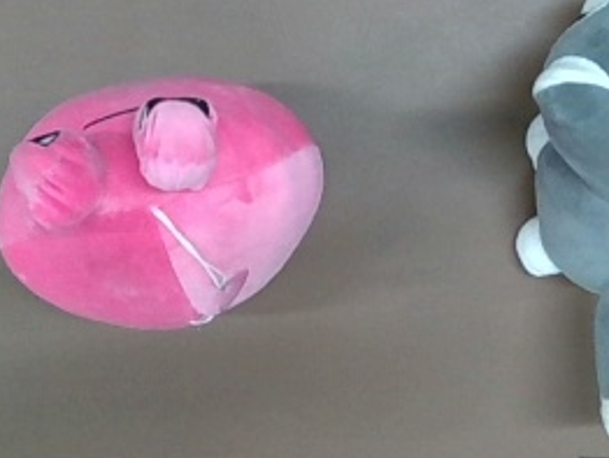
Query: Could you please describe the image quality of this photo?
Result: The photo is a little soft and grainy, but the main shapes and colours are clear.
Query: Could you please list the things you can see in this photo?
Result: A pink plush toy and a partly visible grey and white plush toy are lying on a plain brownish surface.
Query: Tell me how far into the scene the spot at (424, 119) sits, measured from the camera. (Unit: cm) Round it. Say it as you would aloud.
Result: sixty centimetres
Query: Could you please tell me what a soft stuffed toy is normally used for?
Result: It is normally used for playing, cuddling or decoration.
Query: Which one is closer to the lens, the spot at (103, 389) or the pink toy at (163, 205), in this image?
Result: the pink toy at (163, 205)
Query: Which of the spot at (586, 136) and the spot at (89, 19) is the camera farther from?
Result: the spot at (89, 19)
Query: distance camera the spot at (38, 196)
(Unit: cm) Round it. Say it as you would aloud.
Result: forty-two centimetres
